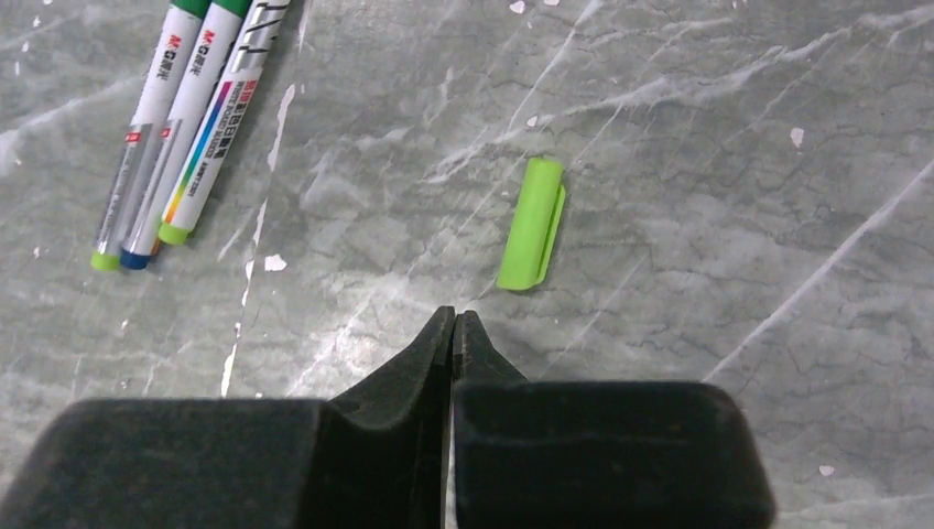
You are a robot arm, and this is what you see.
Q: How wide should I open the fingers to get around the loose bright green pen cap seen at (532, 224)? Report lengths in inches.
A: around 0.6 in
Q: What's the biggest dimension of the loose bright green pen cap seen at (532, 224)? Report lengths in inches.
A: around 1.6 in
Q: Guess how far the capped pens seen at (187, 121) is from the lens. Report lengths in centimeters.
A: around 16.3 cm
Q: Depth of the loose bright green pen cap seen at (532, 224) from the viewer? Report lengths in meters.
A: around 0.149 m
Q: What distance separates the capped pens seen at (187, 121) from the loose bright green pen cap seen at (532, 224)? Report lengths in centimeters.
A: around 12.3 cm
